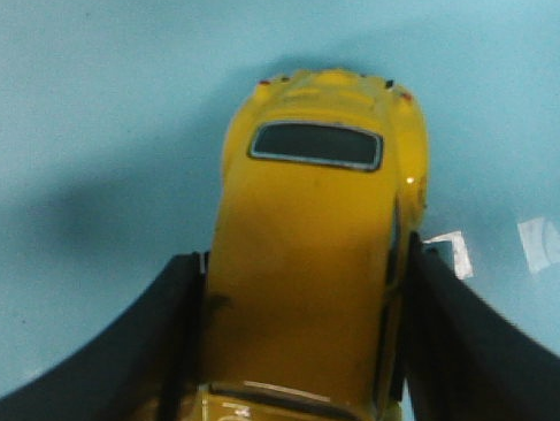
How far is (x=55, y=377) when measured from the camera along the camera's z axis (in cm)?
7.8

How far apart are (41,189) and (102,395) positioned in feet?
0.364

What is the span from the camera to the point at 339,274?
0.351ft

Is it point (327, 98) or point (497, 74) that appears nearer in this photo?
point (327, 98)

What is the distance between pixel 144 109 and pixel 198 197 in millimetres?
30

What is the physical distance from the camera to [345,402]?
105mm

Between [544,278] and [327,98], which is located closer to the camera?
[327,98]

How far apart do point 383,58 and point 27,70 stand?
4.10 inches

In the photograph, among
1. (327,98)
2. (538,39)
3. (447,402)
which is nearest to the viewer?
(447,402)

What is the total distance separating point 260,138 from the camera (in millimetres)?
116

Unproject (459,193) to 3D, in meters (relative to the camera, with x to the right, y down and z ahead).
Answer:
(0.053, -0.005, 0.166)

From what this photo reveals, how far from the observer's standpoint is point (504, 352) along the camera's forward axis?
0.264 ft

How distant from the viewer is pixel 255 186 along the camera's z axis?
112 millimetres

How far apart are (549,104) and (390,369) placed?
0.098 meters

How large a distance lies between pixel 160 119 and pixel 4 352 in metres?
0.082

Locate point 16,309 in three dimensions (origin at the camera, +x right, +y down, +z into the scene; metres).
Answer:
(-0.077, 0.029, 0.173)

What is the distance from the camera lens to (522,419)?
0.066 m

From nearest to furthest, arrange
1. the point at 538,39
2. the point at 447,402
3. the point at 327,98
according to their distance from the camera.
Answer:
the point at 447,402 → the point at 327,98 → the point at 538,39

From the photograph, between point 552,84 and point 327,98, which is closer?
point 327,98

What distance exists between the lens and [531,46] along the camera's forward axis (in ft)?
0.530

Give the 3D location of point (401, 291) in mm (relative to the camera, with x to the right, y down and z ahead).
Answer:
(26, 17, 119)

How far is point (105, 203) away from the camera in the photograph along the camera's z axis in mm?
169

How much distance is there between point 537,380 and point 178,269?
0.067 meters
